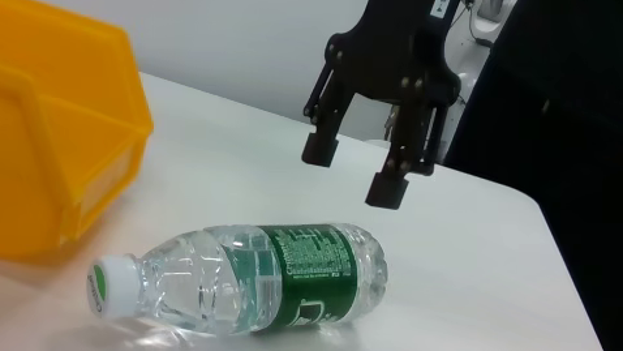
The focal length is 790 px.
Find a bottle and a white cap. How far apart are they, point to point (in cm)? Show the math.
Bottle: pixel (224, 278), depth ≈ 41.8 cm
White cap: pixel (115, 283), depth ≈ 39.6 cm
Gap in the image plane ≈ 5.5 cm
Depth gap = 41.8 − 39.6 = 2.2 cm
Distance = √(gap in the image plane² + depth gap²) = √(5.5² + 2.2²) = 5.9 cm
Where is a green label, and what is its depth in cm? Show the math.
Pixel: (314, 255)
Edge pixels: (306, 226), (317, 323)
Size in the image = √((317 − 306)² + (323 − 226)²) = 98 px
Actual size ≈ 5.5 cm
Depth = focal length × actual size ÷ size in the image = 790 × 5.5 ÷ 98 = 44.3 cm
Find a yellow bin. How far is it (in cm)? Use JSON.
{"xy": [25, 82], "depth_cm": 40.3}
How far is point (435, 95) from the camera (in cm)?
40.1
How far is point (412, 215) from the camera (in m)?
0.678
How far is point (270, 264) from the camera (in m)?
0.430
